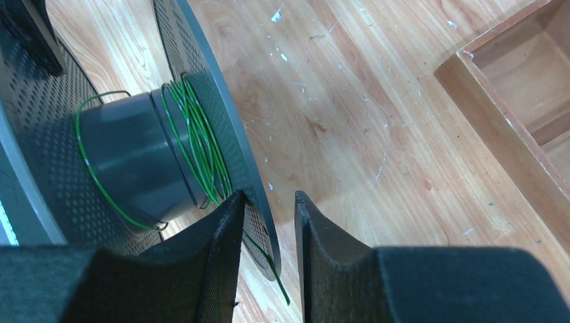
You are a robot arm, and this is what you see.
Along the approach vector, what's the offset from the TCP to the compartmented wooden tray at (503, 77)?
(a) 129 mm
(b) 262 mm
a
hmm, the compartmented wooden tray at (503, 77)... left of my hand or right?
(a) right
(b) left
a
